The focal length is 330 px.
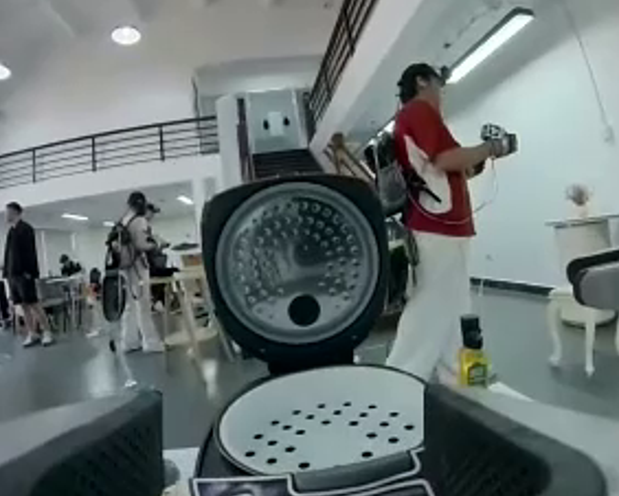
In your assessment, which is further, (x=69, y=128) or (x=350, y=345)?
(x=69, y=128)

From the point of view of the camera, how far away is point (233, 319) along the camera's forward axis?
45.7cm

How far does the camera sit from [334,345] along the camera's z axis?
0.478m

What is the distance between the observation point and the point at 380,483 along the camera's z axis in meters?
0.187

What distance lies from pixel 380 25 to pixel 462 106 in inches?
60.80

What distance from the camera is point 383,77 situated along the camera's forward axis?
10.090 ft

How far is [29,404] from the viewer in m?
1.769

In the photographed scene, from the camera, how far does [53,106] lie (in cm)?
485.2

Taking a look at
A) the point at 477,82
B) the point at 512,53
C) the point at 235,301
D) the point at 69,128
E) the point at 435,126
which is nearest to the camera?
the point at 235,301

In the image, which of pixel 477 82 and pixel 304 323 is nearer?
pixel 304 323

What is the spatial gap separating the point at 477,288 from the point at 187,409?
3304 millimetres

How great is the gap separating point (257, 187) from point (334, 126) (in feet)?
14.125

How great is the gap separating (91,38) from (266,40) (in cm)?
334.9

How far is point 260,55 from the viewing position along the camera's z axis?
5700mm

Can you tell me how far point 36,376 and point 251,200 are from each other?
3.129 metres

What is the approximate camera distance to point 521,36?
2.414m

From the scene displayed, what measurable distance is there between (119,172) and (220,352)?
4367mm

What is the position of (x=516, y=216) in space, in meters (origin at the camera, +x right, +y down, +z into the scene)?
(2.090, -0.305, 3.035)

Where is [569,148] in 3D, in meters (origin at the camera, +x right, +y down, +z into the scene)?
(2.139, -0.795, 2.261)

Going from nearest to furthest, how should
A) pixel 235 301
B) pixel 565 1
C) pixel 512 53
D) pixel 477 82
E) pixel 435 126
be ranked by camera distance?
pixel 235 301
pixel 435 126
pixel 565 1
pixel 512 53
pixel 477 82

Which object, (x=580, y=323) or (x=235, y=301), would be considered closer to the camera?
(x=235, y=301)

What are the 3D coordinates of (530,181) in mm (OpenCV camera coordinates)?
(2083, -613, 2774)

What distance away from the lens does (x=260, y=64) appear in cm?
580.3
